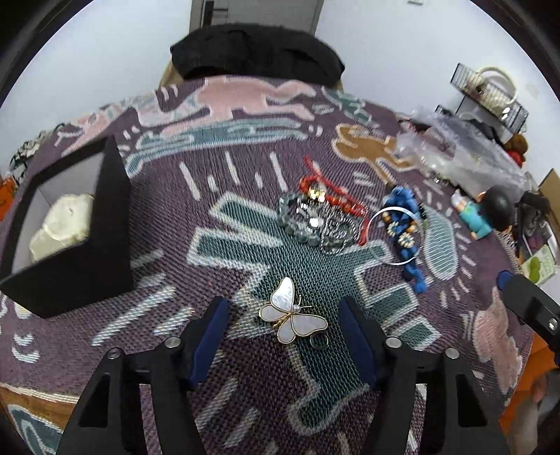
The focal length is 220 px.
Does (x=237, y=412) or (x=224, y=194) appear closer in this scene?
(x=237, y=412)

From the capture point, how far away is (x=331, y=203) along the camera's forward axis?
0.174m

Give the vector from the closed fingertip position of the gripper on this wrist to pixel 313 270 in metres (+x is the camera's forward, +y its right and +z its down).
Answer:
(0.019, 0.022, -0.016)

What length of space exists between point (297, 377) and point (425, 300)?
4.89 inches

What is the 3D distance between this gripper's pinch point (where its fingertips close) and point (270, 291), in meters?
0.010

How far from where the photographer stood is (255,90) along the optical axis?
0.981 feet

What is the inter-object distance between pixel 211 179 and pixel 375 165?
200 mm

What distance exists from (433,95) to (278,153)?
2.884ft

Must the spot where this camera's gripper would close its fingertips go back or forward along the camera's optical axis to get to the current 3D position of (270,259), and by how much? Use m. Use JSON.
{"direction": "forward", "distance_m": 0.019}

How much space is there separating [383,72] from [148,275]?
1200mm

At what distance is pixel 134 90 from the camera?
0.687 meters

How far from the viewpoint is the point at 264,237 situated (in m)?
0.159

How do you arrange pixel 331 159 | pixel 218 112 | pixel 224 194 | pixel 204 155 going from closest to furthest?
pixel 224 194 → pixel 204 155 → pixel 331 159 → pixel 218 112

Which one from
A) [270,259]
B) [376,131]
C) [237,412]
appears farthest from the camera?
[376,131]

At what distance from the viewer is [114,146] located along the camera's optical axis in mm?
122

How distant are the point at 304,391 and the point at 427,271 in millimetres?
151

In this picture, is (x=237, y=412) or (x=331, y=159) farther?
(x=331, y=159)

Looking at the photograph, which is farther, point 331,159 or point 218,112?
point 218,112

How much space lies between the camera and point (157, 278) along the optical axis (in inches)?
4.99

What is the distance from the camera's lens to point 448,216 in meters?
0.227

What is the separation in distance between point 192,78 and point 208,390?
1.921ft

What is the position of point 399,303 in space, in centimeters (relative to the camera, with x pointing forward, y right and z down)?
(14.5, 9.2, 4.7)

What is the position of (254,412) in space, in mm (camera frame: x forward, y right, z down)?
(92, -15, 94)

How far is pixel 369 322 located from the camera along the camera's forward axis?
89 millimetres

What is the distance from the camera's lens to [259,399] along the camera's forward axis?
97 mm

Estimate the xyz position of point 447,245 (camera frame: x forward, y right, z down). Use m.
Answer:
(0.194, 0.189, 0.002)

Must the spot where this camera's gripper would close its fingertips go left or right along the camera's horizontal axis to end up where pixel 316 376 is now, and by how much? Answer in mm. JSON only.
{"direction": "right", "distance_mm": 21}
